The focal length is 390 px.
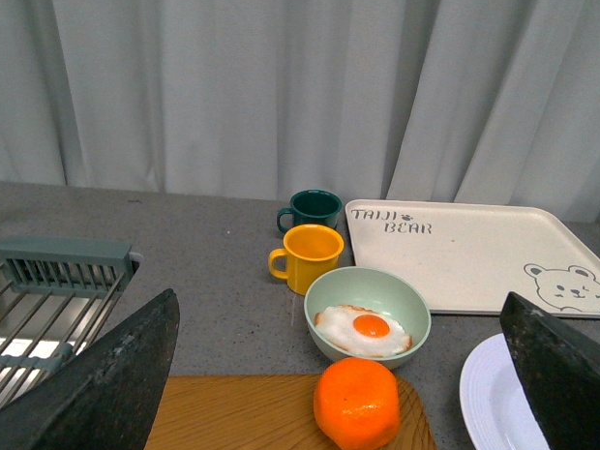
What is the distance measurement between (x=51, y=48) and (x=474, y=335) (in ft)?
2.429

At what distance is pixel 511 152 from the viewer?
63.4 cm

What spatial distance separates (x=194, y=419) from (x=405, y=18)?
56.8 centimetres

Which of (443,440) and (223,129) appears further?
(223,129)

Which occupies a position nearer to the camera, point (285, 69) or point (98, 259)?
point (98, 259)

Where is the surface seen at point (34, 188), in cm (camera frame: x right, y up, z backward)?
(-49.6, 6.9, -71.8)

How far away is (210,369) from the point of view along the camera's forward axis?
0.400m

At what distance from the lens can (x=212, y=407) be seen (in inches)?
13.69

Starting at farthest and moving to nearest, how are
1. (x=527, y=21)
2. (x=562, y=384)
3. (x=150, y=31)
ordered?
1. (x=150, y=31)
2. (x=527, y=21)
3. (x=562, y=384)

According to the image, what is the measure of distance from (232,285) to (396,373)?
0.759 feet

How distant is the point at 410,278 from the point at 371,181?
20.9cm

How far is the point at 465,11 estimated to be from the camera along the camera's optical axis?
0.527 metres

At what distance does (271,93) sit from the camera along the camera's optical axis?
60.8cm

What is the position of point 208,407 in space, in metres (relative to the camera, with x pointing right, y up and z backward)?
(-0.083, -0.167, -0.348)

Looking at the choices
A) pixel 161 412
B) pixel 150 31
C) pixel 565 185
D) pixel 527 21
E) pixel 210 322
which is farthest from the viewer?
pixel 565 185

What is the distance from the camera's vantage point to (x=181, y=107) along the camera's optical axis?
0.631m

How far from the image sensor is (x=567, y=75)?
57.6cm

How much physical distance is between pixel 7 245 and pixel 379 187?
1.942 ft

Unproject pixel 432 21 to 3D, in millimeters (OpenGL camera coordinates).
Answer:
(189, 290, -553)

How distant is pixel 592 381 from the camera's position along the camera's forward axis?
0.070 meters

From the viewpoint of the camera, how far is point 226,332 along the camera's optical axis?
44.0 centimetres

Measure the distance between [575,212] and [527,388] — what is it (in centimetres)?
76.1

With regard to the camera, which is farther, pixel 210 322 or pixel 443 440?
pixel 210 322
